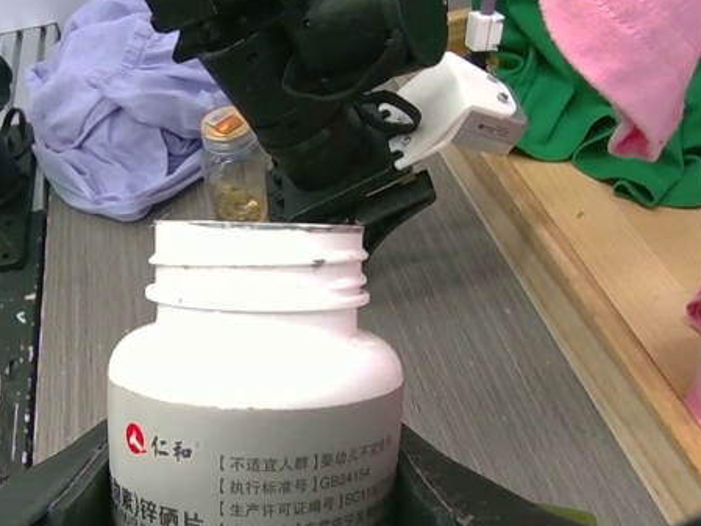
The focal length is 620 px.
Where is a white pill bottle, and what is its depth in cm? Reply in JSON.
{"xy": [256, 405], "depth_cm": 8.4}
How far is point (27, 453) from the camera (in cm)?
41.6
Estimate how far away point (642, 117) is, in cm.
18.4
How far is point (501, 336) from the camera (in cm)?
42.4
